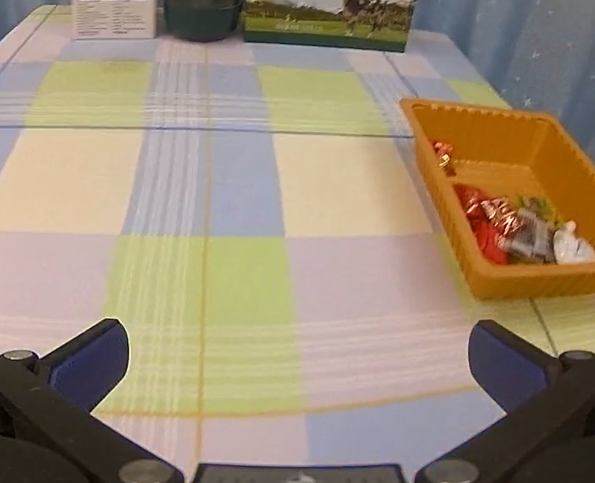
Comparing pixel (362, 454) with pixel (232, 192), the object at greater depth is pixel (232, 192).
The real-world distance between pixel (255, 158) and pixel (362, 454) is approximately 33.2 centimeters.
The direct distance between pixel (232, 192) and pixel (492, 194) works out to 28.9 centimeters.
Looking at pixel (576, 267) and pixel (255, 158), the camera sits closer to pixel (576, 267).
